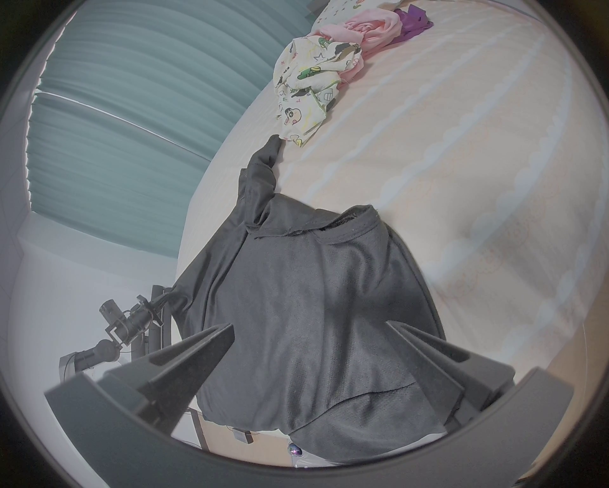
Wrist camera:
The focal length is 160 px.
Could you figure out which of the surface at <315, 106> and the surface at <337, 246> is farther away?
the surface at <315, 106>
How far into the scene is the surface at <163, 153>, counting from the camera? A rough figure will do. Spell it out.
one thousand one hundred five millimetres
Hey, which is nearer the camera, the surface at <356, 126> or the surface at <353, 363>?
the surface at <353, 363>
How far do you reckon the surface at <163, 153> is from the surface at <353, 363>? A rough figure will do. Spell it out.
one thousand nine hundred two millimetres
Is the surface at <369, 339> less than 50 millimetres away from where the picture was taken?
no
